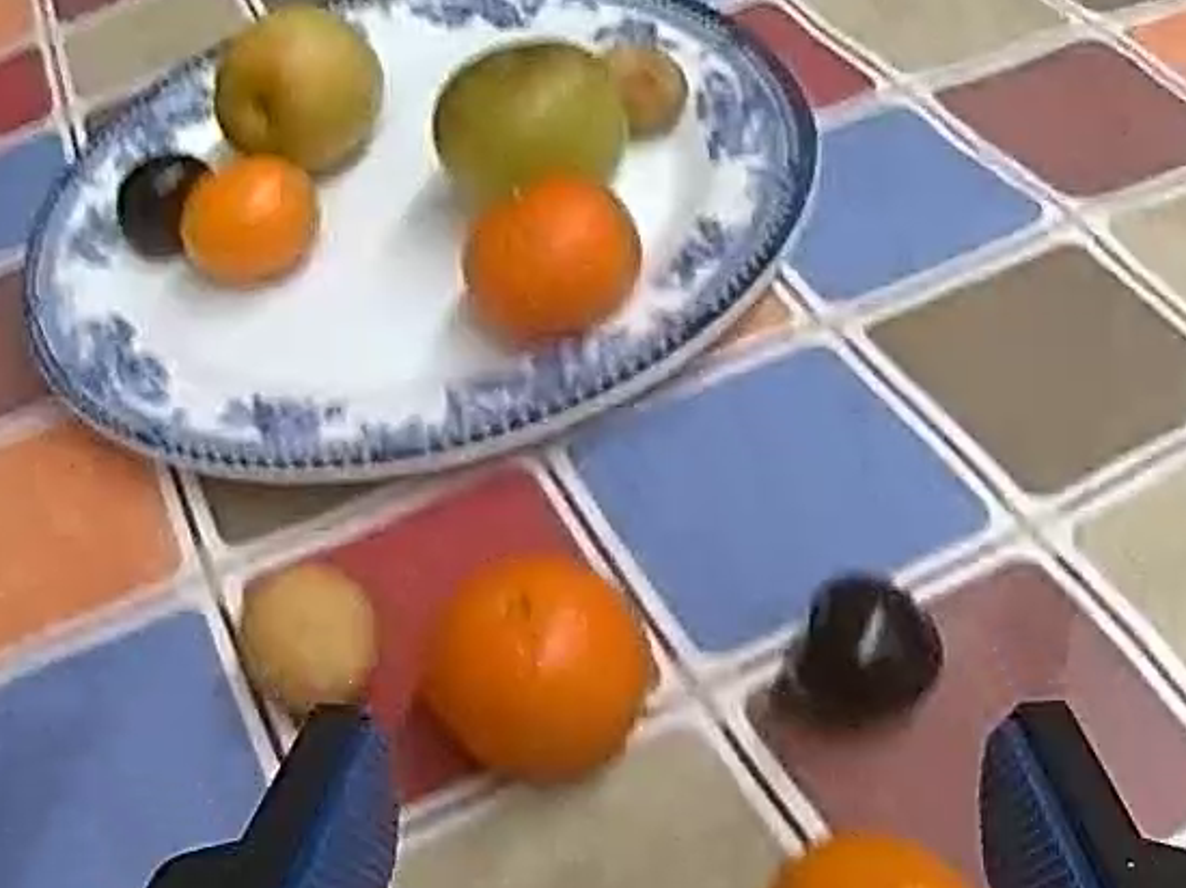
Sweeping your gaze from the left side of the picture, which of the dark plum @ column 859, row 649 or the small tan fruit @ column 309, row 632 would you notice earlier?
the small tan fruit

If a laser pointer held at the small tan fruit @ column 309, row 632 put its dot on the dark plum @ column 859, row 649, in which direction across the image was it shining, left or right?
right

